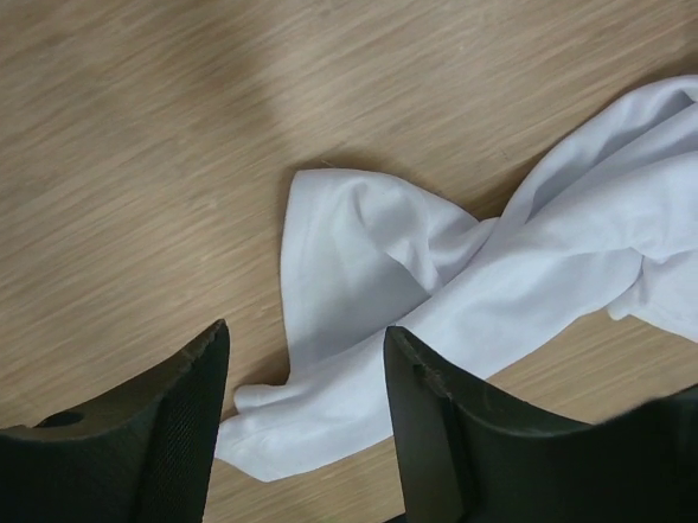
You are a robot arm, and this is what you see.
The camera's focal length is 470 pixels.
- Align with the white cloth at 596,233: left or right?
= right
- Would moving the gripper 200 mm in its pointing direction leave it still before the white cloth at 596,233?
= no
